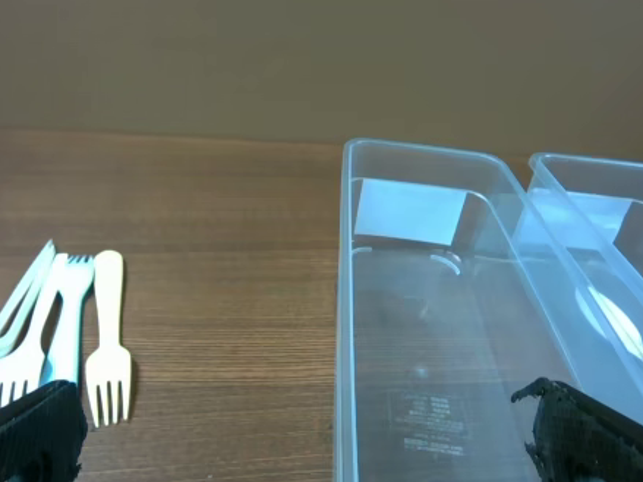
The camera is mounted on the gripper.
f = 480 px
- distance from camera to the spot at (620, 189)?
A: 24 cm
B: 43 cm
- B
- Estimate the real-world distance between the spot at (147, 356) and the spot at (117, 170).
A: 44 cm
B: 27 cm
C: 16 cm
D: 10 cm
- B
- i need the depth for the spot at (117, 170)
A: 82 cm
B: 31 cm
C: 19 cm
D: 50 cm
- D
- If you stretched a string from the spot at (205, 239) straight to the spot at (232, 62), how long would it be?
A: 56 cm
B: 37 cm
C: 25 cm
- C
